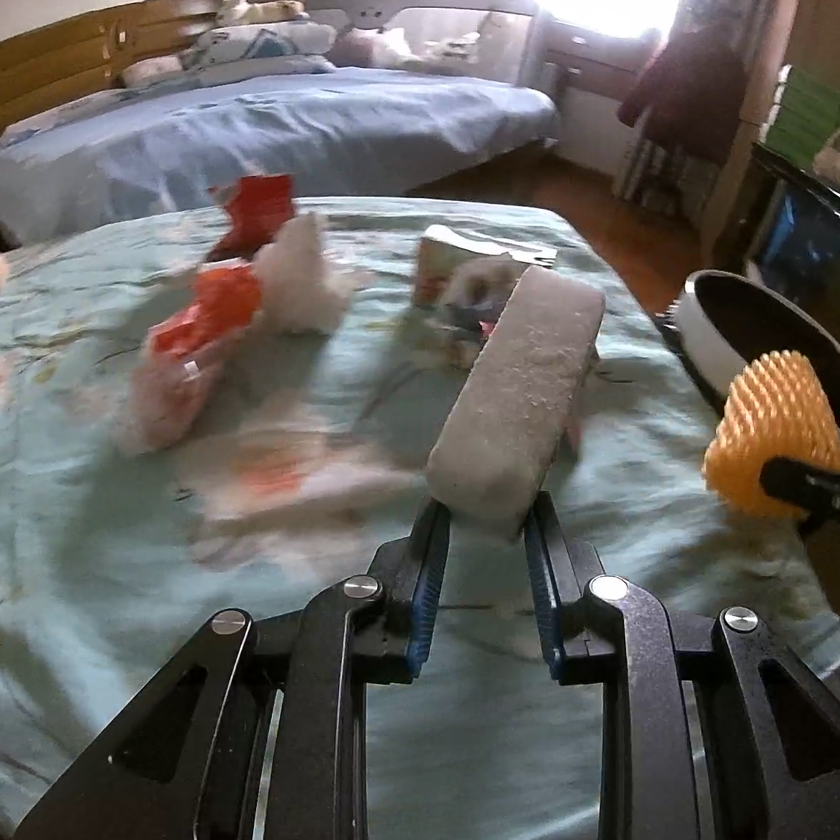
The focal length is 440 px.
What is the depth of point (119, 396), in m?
0.188
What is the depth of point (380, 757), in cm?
10.8
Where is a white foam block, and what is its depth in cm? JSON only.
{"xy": [493, 454], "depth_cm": 10.8}
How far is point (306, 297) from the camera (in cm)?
23.2
